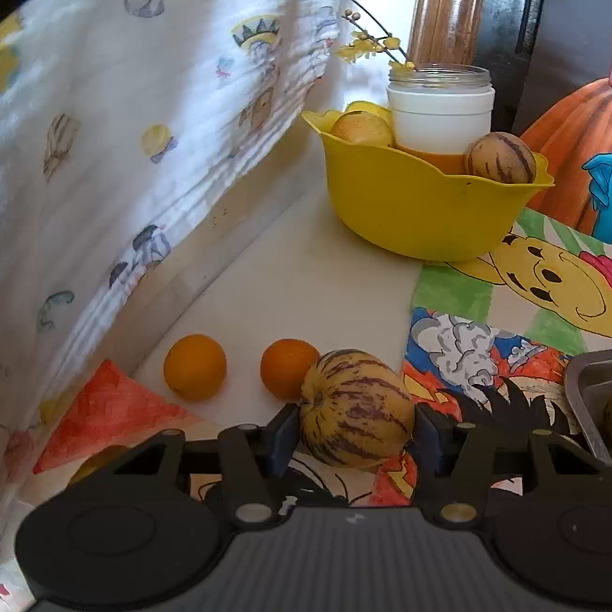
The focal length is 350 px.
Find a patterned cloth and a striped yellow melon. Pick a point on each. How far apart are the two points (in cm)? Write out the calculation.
Patterned cloth: pixel (118, 140), depth ≈ 9.9 cm
Striped yellow melon: pixel (357, 408), depth ≈ 12.8 cm
Offset across the image ≈ 14.0 cm
Depth offset = 12.8 - 9.9 = 2.9 cm
Total distance = √(offset across the image² + depth offset²) = √(14.0² + 2.9²) = 14.3 cm
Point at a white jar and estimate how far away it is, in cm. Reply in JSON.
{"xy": [439, 115], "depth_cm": 20.4}
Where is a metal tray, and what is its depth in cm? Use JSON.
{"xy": [584, 381], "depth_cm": 21.0}
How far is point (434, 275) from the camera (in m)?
0.278
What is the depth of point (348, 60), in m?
0.243
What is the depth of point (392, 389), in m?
0.131
